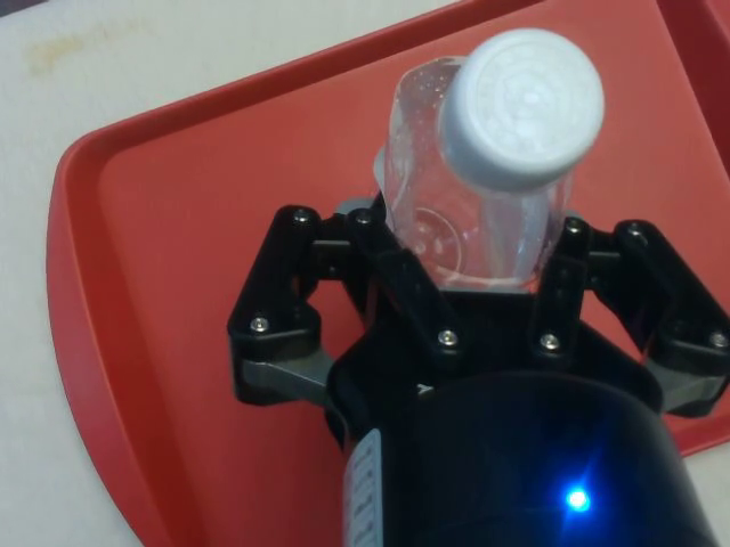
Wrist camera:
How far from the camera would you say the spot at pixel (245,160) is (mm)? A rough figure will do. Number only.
380
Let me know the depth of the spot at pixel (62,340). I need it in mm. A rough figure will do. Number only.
346
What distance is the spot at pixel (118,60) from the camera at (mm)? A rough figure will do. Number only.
389
